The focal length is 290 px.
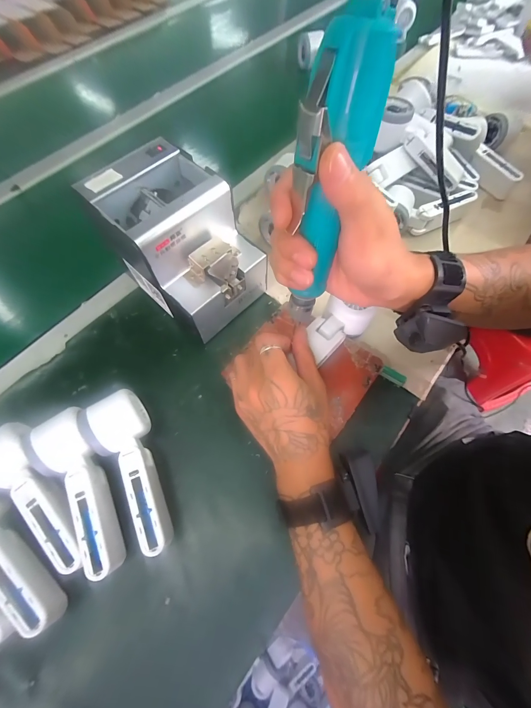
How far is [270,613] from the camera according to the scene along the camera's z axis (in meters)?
0.290

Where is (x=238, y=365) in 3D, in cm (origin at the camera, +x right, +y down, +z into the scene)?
(-2.7, 1.1, 30.2)

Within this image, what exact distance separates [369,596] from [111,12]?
1421 millimetres

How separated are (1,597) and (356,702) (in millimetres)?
296

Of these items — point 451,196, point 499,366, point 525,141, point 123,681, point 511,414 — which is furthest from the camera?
point 511,414

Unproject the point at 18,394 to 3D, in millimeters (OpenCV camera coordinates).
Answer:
(-303, 50, 359)

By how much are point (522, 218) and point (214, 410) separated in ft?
1.940

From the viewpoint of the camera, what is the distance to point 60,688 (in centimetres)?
26.6

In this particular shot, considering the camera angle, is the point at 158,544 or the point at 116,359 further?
the point at 116,359

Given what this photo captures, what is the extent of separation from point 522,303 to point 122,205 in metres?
0.437

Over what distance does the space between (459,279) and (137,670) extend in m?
0.475

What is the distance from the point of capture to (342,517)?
0.835 ft

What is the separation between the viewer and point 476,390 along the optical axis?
82.3cm

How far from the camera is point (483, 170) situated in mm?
489

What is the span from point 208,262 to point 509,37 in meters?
0.982

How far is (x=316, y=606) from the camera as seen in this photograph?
0.235 m

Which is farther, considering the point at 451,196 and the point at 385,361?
the point at 451,196

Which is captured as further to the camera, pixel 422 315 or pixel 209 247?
pixel 209 247

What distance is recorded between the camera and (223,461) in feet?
1.129

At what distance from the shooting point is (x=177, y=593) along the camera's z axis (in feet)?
0.948

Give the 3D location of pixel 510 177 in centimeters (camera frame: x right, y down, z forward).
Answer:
(39.7, -28.6, 47.4)

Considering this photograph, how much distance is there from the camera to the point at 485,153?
0.485m

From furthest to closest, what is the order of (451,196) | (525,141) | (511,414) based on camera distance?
1. (511,414)
2. (525,141)
3. (451,196)
